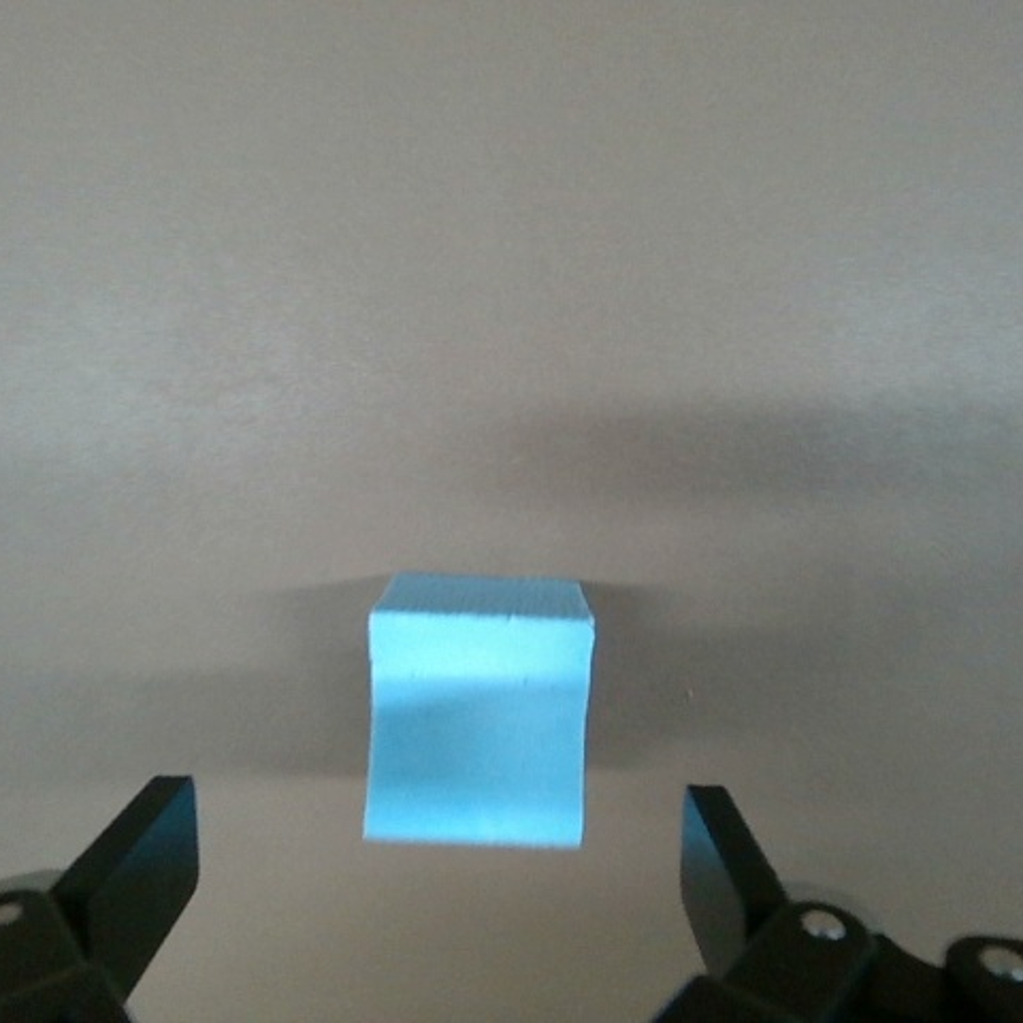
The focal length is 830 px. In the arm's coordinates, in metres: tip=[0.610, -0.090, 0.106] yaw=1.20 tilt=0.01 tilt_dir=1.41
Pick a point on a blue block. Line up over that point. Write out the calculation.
Blue block: at (478, 659)
Where the gripper would land: (450, 750)
Error right in the picture ≈ 0.008 m
Error up in the picture ≈ 0.024 m
Picture right, in the arm's axes = (cos(yaw), sin(yaw)) = (cos(1.20), sin(1.20)) = (0.362, 0.932)
Picture up, in the arm's axes = (-sin(yaw), cos(yaw)) = (-0.932, 0.362)
Move = error right × picture right + error up × picture up = 0.008 × (0.362, 0.932) + 0.024 × (-0.932, 0.362) = (-0.019, 0.016) m
Goal = tip + move = (0.610, -0.090) + (-0.019, 0.016) = (0.591, -0.074) m
Length of the move = √((-0.019)² + 0.016²) = 0.025 m
Lined up to begin with (within 0.02 m)? 0.025 ≥ 0.02, so no
